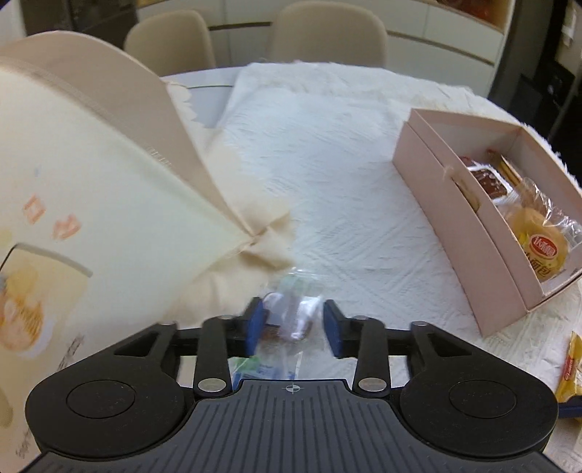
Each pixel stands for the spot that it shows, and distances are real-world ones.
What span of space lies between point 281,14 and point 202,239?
0.881 m

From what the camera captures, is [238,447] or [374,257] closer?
[238,447]

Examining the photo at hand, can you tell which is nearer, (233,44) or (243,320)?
(243,320)

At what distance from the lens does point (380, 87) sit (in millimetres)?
397

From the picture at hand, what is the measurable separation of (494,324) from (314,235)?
16.2cm

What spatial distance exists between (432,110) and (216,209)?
229mm

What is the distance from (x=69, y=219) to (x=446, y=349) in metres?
0.194

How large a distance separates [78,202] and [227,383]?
0.143m

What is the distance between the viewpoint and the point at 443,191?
19.7cm

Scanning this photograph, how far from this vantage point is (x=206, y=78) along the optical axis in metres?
0.446

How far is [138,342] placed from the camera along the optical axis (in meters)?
0.074

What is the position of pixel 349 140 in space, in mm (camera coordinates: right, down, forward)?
(66, -114, 297)

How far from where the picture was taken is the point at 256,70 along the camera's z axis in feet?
1.413

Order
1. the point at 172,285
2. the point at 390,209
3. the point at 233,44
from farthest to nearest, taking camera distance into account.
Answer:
the point at 233,44, the point at 390,209, the point at 172,285

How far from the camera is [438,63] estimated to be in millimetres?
919

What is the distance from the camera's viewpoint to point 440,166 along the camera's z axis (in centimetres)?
19.2

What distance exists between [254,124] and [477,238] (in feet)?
0.887

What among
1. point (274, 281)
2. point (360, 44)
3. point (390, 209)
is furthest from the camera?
point (360, 44)

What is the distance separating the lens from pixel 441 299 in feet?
0.612

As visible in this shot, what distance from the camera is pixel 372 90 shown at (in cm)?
38.7

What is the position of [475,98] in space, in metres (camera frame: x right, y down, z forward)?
(0.396, -0.302, 0.428)

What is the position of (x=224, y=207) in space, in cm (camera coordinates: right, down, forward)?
(-5.3, -2.5, 20.9)

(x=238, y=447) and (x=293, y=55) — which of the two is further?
(x=293, y=55)
